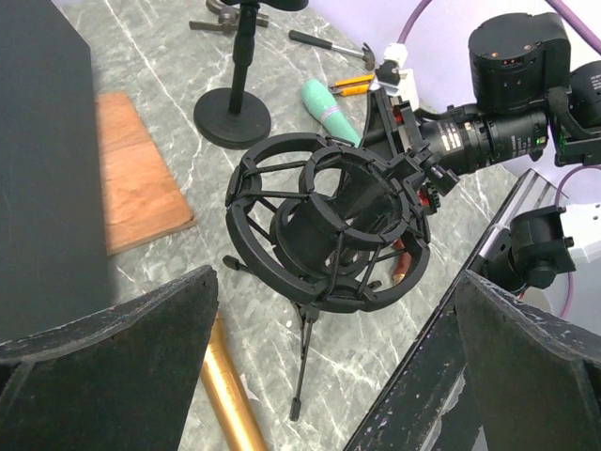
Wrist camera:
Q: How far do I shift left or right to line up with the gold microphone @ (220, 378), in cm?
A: 12.3 left
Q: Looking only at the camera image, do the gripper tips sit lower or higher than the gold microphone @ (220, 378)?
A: higher
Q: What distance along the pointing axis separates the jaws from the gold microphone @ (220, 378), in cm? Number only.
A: 5.2
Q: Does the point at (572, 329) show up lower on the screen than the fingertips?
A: yes
